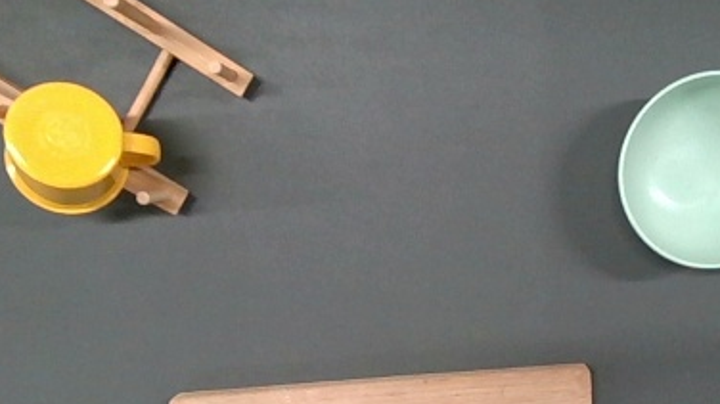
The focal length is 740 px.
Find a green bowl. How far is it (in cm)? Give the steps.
Location: (715, 161)
Opposite edges: (715, 71), (715, 267)
Size in the image = 267 − 71 = 196 px
True size ≈ 13.6 cm
Distance = focal length × true size / size in the image = 740 × 13.6 / 196 = 51.3 cm
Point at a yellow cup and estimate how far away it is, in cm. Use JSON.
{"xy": [71, 152], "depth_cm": 45.5}
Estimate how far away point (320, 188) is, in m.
0.56
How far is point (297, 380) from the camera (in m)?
0.59
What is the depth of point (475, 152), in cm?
56.1
